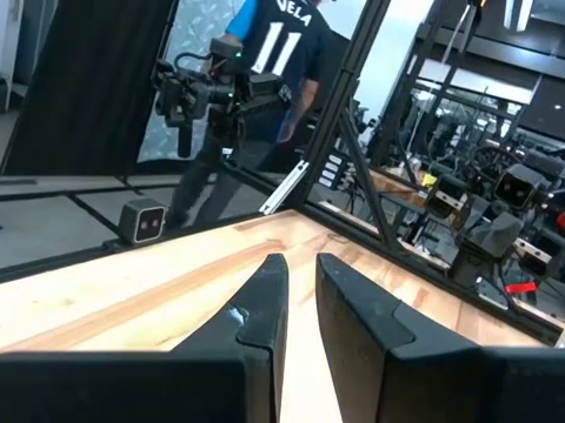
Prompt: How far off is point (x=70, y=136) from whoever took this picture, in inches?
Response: about 106.0 in

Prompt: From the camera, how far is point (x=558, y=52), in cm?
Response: about 326.8 cm

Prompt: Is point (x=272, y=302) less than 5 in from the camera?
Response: yes

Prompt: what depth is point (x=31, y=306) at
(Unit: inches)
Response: about 12.3 in

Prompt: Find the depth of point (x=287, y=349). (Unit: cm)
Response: about 38.6 cm

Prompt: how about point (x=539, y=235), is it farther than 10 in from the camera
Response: yes

